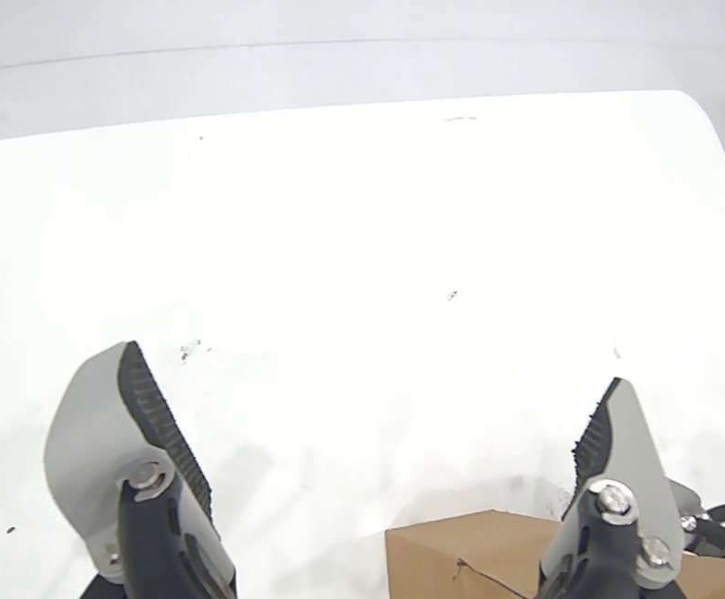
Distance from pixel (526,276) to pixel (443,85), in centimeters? 114.4
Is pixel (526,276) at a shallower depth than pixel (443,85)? yep
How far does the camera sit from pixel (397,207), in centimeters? 31.4
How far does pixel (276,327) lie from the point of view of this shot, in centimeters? 25.9
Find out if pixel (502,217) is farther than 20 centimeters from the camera yep
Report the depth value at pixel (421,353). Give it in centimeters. 28.8
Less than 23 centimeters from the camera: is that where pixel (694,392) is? nope
